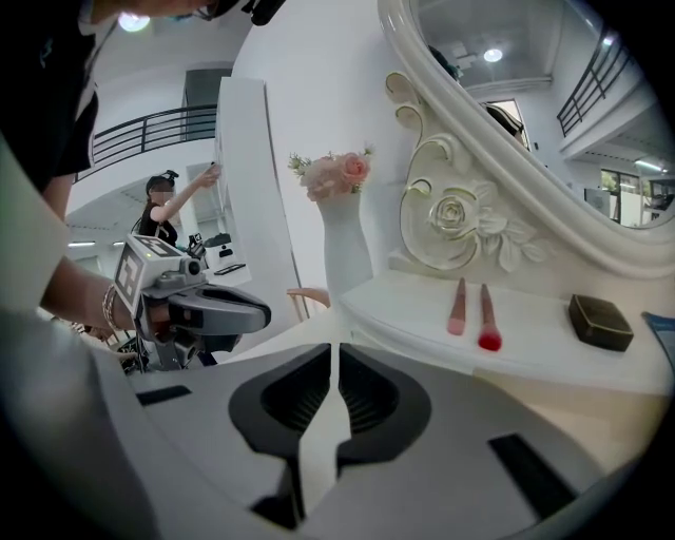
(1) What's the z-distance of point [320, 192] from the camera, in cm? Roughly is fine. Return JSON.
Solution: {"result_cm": 23}
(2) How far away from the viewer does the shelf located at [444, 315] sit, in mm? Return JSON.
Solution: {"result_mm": 144}
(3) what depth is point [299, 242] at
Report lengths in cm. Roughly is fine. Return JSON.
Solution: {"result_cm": 78}
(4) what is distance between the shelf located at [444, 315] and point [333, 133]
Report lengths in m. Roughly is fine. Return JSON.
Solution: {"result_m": 0.49}
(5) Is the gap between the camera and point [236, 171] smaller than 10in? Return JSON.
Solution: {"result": false}
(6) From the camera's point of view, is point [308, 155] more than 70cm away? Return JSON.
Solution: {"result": false}
